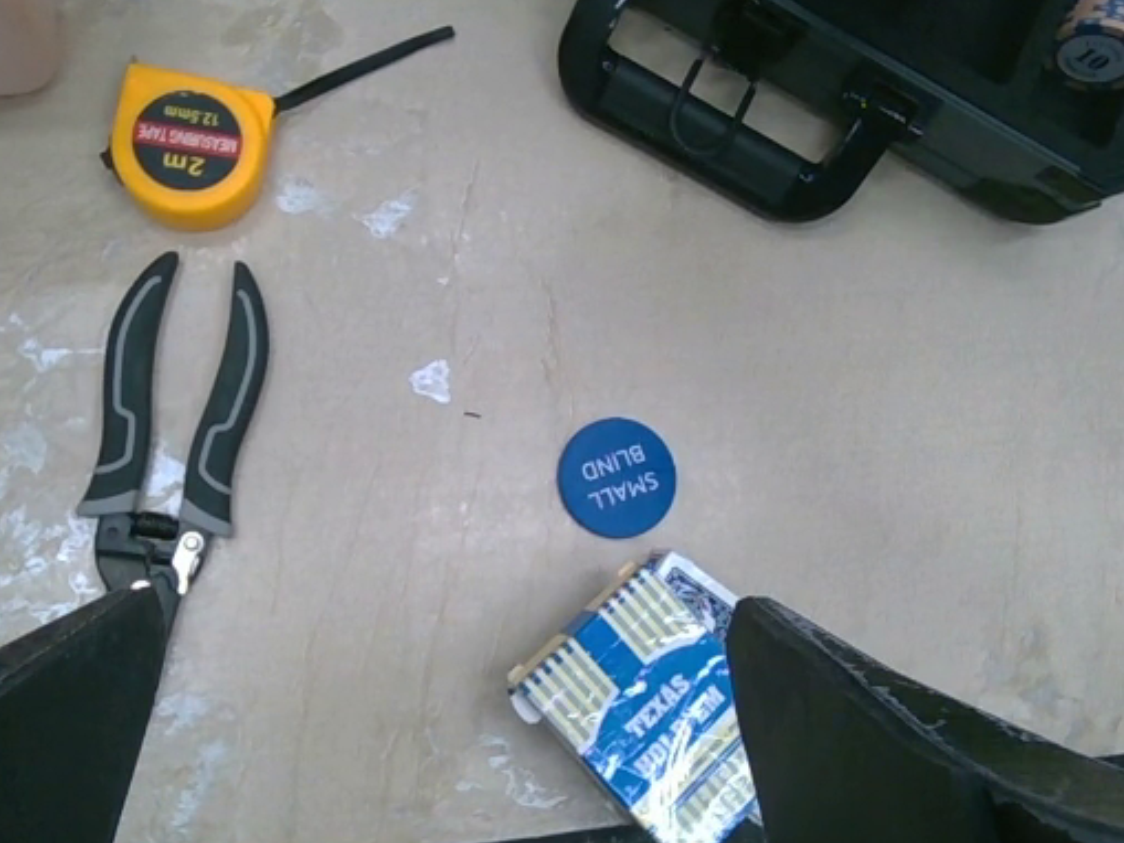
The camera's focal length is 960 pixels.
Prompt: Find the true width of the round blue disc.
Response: Approx. 4.9 cm.

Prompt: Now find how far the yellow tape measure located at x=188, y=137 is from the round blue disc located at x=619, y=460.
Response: Approx. 20.8 cm.

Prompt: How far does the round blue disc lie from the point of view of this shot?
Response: Approx. 38.7 cm.

